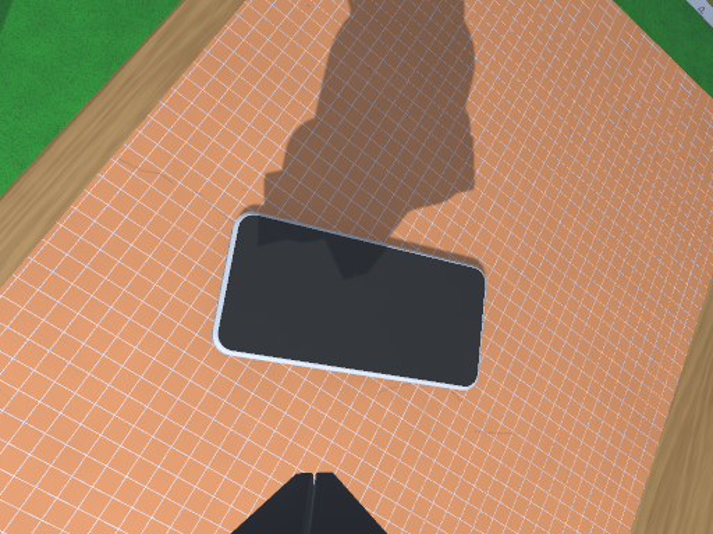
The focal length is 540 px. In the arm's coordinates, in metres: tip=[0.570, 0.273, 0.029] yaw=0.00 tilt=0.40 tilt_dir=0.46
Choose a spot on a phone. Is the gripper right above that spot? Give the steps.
Phone: at (348, 305)
Where the gripper would land: (249, 436)
Error right in the picture ≈ 0.048 m
Error up in the picture ≈ 0.059 m
Picture right, in the arm's axes = (cos(yaw), sin(yaw)) = (cos(0.00), sin(0.00)) = (1.000, 0.000)
Picture up, in the arm's axes = (-sin(yaw), cos(yaw)) = (0.000, 1.000)
Move = error right × picture right + error up × picture up = 0.048 × (1.000, 0.000) + 0.059 × (0.000, 1.000) = (0.048, 0.059) m
Goal = tip + move = (0.570, 0.273) + (0.048, 0.059) = (0.618, 0.332) m
Length of the move = √(0.048² + 0.059²) = 0.076 m
Lined up (within 0.02 m)? 0.076 ≥ 0.02, so no
